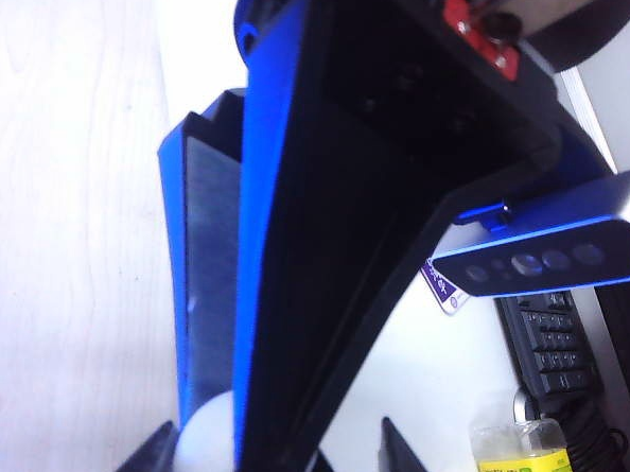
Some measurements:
the point at <382, 352> depth (from camera) (millimeters) = 359
the point at <33, 337> z-depth (millimeters) = 278
the point at <293, 285> observed depth (millimeters) = 81
the point at <346, 234> camera distance (millimeters) = 87
